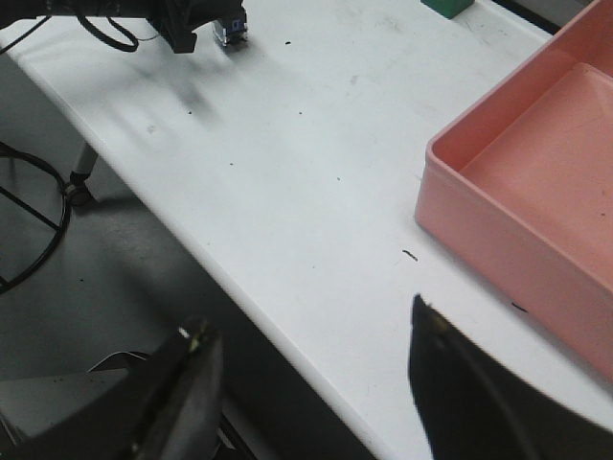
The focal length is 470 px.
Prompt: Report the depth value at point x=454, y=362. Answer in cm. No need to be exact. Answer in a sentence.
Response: The camera sees point x=454, y=362 at a depth of 9 cm.

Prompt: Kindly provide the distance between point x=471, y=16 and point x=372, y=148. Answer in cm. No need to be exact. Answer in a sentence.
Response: As the crow flies, point x=471, y=16 to point x=372, y=148 is 24 cm.

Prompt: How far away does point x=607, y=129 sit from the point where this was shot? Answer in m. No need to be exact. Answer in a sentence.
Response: The distance between the lens and point x=607, y=129 is 0.49 m.

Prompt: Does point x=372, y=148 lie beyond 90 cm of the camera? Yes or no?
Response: No.

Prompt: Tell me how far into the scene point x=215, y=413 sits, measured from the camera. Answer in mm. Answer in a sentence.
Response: Point x=215, y=413 is at a depth of 112 mm.

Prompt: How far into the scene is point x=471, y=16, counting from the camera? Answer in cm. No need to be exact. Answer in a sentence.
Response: The camera is separated from point x=471, y=16 by 58 cm.

